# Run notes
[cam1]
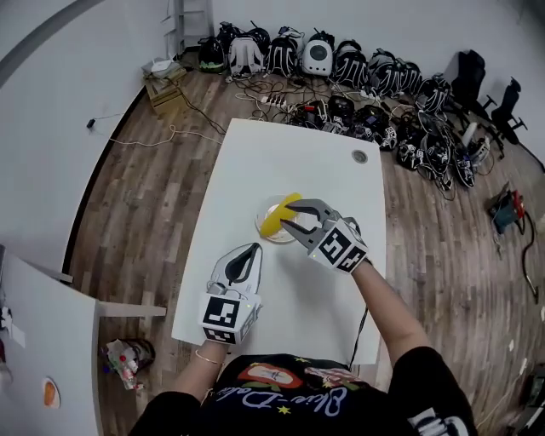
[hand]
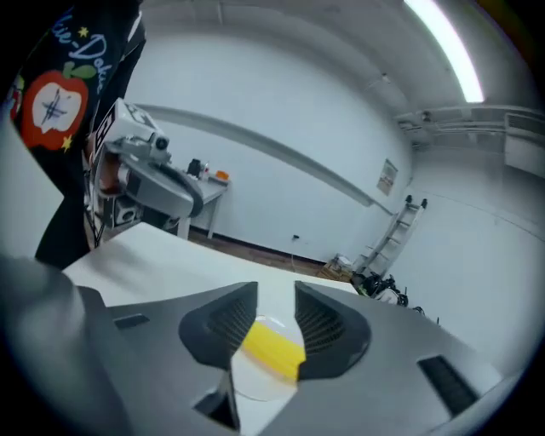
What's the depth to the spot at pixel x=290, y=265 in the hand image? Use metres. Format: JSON {"estimate_m": 1.93}
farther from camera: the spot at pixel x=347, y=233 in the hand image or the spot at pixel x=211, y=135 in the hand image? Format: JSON {"estimate": "spot at pixel x=347, y=233 in the hand image"}
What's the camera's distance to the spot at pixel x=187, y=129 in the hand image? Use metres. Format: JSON {"estimate_m": 1.21}
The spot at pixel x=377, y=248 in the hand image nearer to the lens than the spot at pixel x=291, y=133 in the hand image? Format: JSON {"estimate": false}
